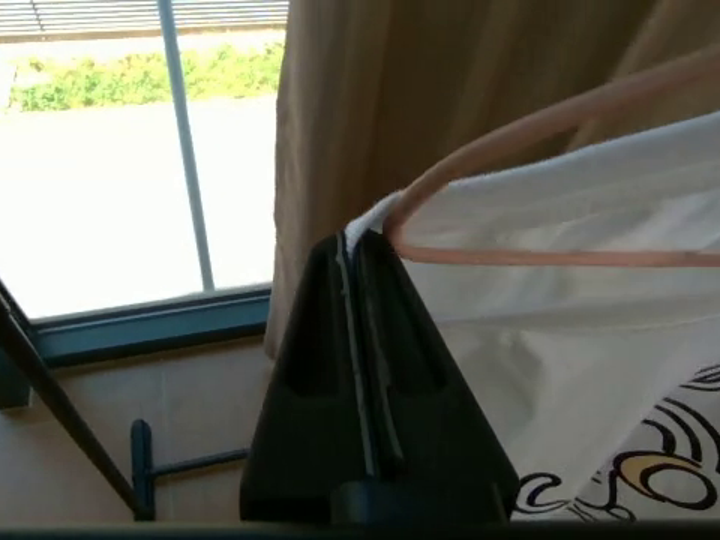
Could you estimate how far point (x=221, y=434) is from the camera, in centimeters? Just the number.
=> 109.9
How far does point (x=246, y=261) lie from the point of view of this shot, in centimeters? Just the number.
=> 119.9
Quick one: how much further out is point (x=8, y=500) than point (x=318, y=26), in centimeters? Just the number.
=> 44.7
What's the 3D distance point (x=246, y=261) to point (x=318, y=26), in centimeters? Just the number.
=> 76.2
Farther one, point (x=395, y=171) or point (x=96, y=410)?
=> point (x=96, y=410)
